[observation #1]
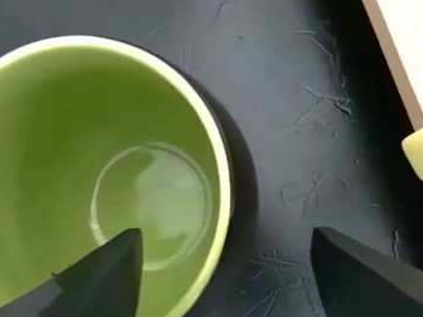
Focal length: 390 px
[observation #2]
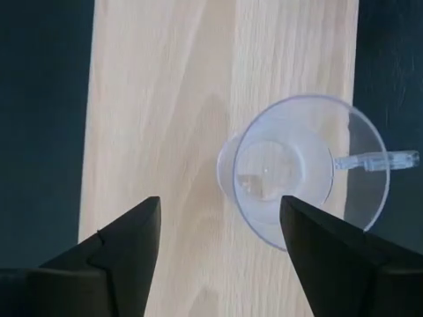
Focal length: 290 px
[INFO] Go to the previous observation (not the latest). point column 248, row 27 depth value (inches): 8.1
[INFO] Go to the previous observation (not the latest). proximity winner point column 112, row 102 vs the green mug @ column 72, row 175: point column 112, row 102
